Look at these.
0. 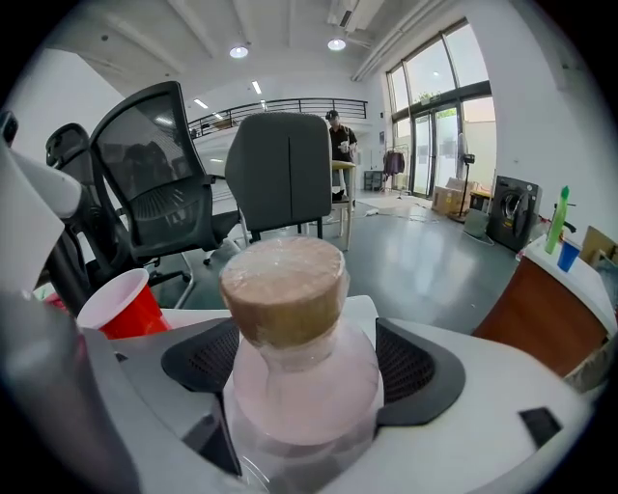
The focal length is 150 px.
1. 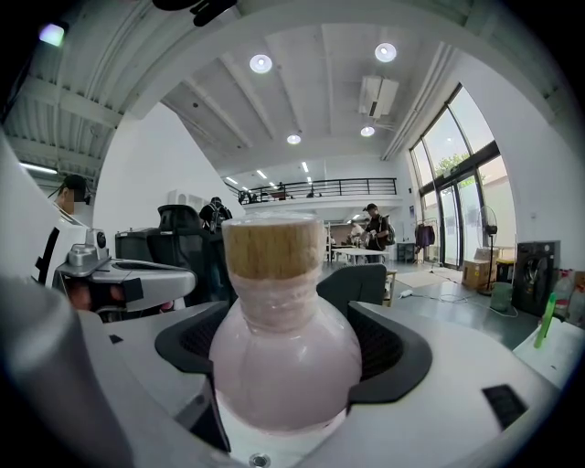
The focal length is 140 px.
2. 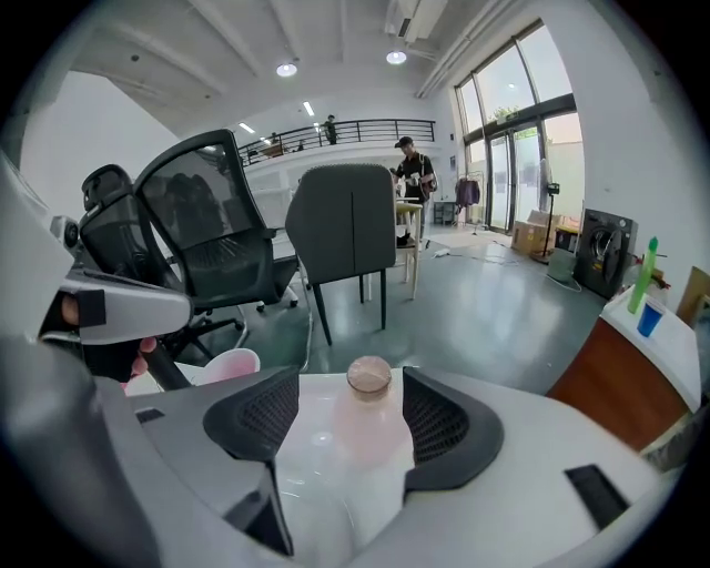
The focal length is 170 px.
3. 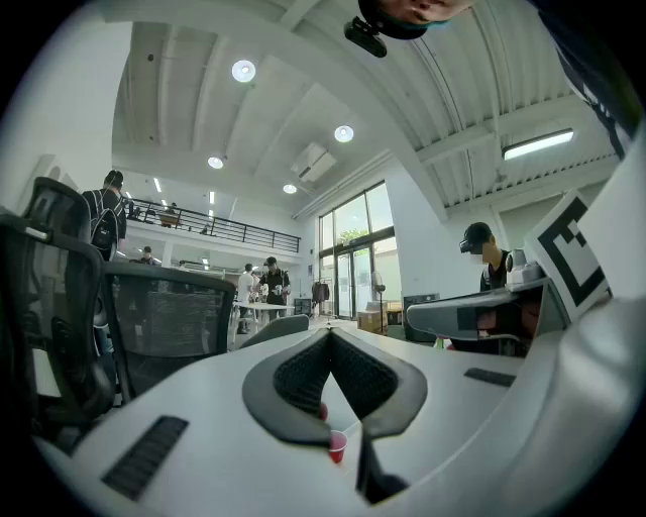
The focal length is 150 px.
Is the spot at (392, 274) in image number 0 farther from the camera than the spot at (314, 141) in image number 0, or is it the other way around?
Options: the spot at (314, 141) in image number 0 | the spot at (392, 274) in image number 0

the spot at (392, 274) in image number 0

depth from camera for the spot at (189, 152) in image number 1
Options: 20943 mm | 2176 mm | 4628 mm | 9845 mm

2176 mm

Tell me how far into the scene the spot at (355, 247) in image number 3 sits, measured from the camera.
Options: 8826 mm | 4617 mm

4617 mm

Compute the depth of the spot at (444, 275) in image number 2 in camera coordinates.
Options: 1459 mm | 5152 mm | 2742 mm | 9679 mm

1459 mm

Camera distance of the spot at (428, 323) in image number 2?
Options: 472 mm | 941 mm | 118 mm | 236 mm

941 mm

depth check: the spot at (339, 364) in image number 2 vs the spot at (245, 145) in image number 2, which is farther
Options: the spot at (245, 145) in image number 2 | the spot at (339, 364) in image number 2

the spot at (245, 145) in image number 2

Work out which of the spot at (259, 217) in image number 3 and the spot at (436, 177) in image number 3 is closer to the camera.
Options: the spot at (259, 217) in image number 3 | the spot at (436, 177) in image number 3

the spot at (436, 177) in image number 3

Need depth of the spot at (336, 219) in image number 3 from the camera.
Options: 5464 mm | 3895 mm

5464 mm

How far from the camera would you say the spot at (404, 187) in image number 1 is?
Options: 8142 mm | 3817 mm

3817 mm

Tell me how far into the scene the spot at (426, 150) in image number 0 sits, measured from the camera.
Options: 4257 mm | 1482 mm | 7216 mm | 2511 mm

2511 mm

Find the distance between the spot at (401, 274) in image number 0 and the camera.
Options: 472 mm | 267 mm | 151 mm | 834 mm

834 mm

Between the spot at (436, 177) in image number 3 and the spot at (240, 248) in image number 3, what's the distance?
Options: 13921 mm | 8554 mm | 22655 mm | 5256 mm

5256 mm

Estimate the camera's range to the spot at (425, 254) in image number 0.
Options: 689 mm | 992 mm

992 mm

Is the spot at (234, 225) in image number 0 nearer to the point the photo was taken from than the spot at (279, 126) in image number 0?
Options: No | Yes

No

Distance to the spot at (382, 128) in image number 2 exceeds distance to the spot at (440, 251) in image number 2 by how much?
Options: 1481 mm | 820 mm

1481 mm

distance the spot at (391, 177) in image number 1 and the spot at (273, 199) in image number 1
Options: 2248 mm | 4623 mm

4623 mm

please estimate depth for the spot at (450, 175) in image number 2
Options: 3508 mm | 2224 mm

3508 mm

